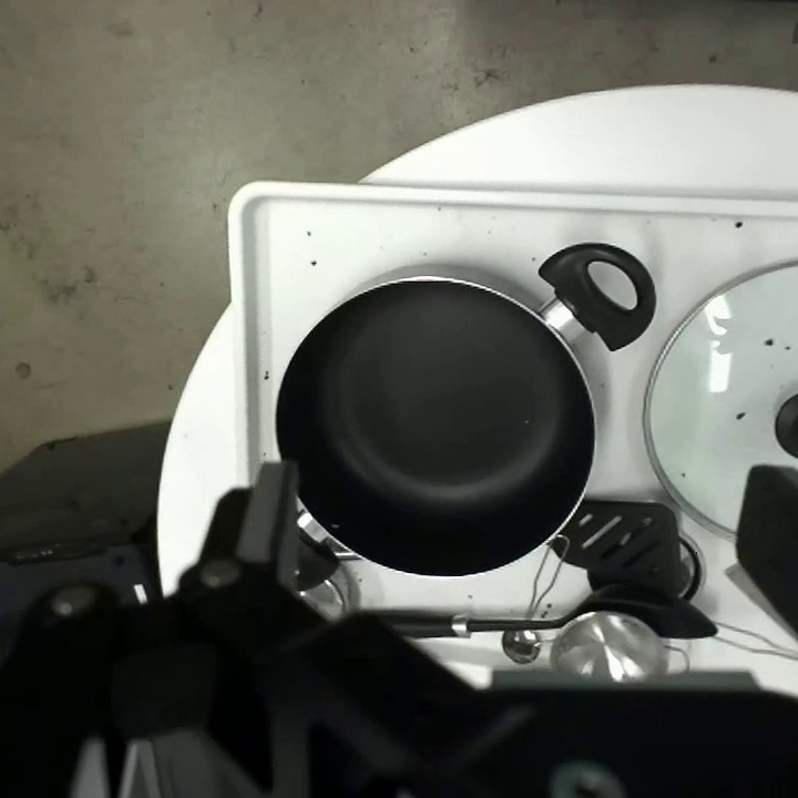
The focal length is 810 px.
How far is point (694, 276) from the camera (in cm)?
64.6
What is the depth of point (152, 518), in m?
1.244
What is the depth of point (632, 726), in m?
0.091
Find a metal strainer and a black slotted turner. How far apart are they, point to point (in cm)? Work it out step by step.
Metal strainer: at (609, 646), depth ≈ 73.7 cm
Black slotted turner: at (633, 543), depth ≈ 69.8 cm
Gap in the image plane ≈ 10.1 cm
Depth gap = 73.7 - 69.8 = 3.9 cm
Total distance = √(gap in the image plane² + depth gap²) = √(10.1² + 3.9²) = 10.8 cm
